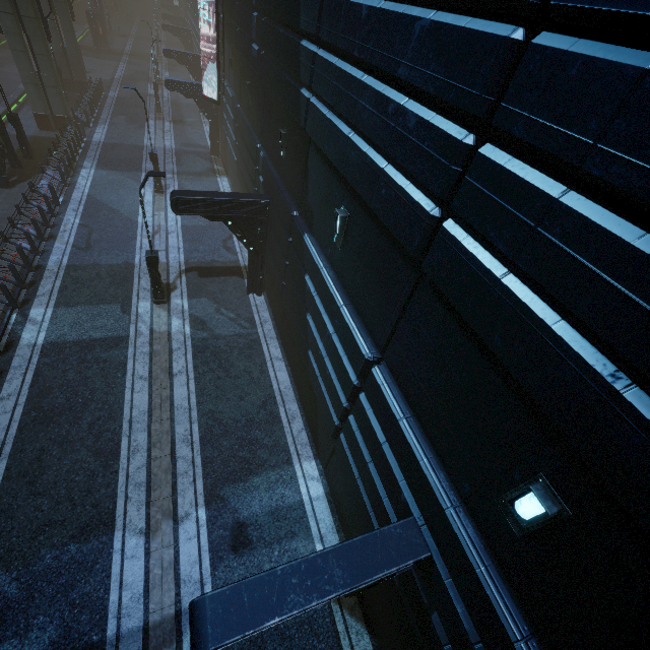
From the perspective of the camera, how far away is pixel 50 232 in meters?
16.4

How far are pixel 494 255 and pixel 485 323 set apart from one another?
80 cm

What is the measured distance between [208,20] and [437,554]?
38085mm

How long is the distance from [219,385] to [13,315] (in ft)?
27.9

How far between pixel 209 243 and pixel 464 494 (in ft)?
58.0

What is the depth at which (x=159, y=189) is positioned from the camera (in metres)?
21.0

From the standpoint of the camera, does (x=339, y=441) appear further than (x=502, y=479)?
Yes

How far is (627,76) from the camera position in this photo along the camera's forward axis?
2422mm

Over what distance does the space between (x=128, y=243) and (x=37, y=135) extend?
15.7 metres

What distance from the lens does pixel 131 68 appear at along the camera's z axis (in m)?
42.1

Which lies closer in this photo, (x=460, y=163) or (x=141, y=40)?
(x=460, y=163)

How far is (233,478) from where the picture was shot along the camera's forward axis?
10023 mm

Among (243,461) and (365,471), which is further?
(243,461)

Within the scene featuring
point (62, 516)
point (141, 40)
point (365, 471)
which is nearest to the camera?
point (365, 471)

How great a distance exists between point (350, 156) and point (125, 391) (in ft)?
34.6

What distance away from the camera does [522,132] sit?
3197 mm

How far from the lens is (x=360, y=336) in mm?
7004

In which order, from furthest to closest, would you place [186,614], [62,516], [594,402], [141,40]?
[141,40]
[62,516]
[186,614]
[594,402]

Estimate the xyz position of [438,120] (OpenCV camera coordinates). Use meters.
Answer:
(1.49, -2.69, 4.27)

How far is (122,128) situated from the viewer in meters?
27.6

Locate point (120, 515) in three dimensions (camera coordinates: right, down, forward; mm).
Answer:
(-5554, 5168, 8820)

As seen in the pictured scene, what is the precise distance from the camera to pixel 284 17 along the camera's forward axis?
30.2 feet

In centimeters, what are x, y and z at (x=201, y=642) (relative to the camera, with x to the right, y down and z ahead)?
(-154, 396, 406)
